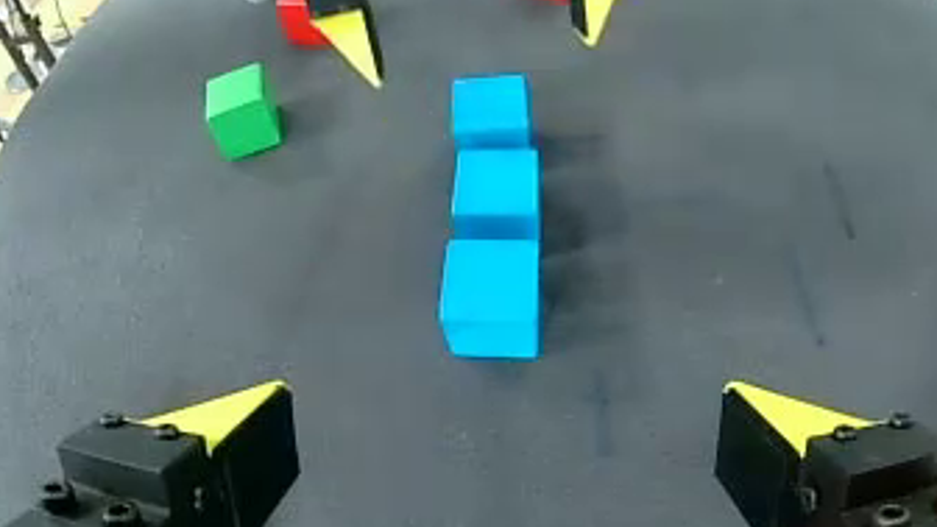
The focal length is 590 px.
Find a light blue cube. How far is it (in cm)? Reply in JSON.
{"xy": [494, 179], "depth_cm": 21.0}
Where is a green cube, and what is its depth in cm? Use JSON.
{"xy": [241, 96], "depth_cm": 24.9}
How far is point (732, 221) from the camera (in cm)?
22.9
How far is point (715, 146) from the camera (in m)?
0.256
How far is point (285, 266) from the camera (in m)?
0.222
